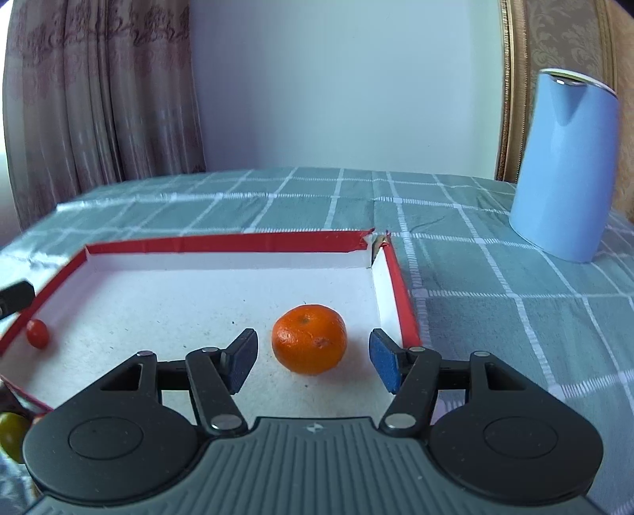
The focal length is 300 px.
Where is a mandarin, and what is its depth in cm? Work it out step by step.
Position in the image: (309, 338)
Endpoints: (271, 343), (347, 337)
Apparent size = √((347 − 271)² + (343 − 337)²) = 76 px
Actual size ≈ 4.4 cm
Distance = focal length × actual size / apparent size = 300 × 4.4 / 76 = 17.4 cm
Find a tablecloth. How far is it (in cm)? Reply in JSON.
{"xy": [495, 313], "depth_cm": 20.5}
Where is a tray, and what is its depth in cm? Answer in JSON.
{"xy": [222, 242], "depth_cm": 26.1}
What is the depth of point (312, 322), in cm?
16.4
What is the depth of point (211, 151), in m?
1.242
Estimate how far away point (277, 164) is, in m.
1.158
